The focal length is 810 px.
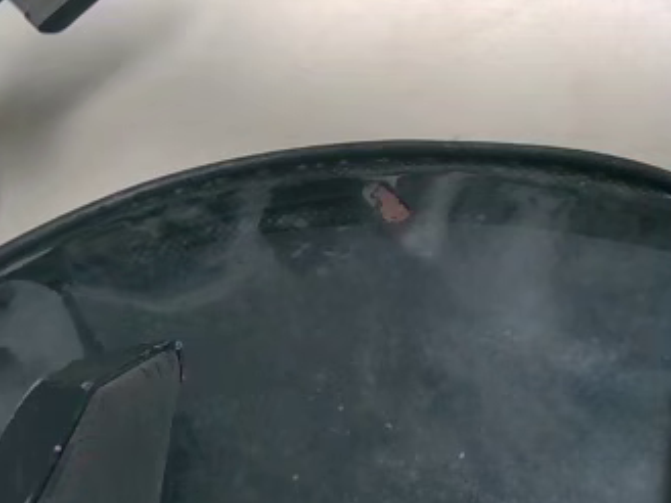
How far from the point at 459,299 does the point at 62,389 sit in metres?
0.059

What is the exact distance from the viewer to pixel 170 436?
0.109 metres

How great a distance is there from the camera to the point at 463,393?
10.8 centimetres

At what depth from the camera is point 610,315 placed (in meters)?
0.112

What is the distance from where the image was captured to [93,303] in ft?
0.412

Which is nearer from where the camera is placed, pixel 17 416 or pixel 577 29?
pixel 17 416

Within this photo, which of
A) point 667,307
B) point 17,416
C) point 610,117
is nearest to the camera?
point 17,416

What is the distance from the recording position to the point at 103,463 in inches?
3.05

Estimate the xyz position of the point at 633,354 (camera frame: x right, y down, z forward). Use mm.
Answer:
(41, 14, 108)

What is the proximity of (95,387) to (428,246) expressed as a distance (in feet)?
0.198

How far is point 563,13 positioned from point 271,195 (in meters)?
0.113

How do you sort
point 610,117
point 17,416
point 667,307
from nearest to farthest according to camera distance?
point 17,416
point 667,307
point 610,117

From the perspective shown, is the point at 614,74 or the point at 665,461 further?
the point at 614,74

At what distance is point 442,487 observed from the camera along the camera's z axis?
0.327 feet

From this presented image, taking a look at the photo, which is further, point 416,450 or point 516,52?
point 516,52

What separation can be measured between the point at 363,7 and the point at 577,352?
0.443ft

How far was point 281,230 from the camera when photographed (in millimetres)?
129

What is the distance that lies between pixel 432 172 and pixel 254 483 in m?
0.056

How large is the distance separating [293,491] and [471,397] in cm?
2.7

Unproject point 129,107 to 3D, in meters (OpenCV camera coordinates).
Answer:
(-0.048, -0.034, 0.195)

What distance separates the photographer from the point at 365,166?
0.433 ft

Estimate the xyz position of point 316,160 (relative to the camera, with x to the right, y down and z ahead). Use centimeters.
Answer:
(-0.3, -1.5, 13.4)

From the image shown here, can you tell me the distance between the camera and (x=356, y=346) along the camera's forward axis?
115mm
